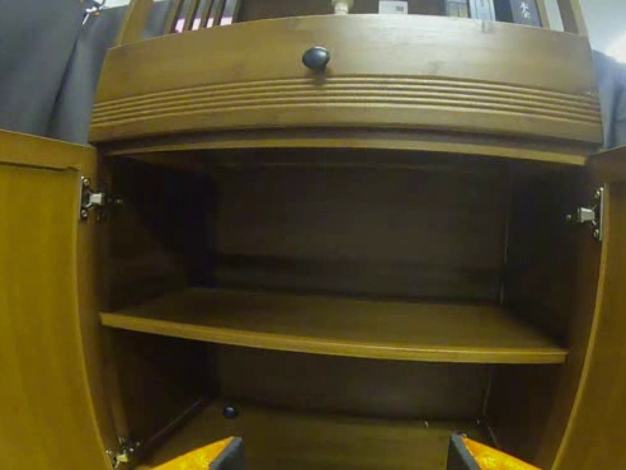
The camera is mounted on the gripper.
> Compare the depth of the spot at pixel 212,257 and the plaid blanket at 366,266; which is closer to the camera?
I can't spot any plaid blanket.
> how far apart the spot at pixel 121,361 and the spot at pixel 357,329
0.324m
> Give me the direct distance from the spot at pixel 408,403 to the spot at pixel 299,231.
0.441m
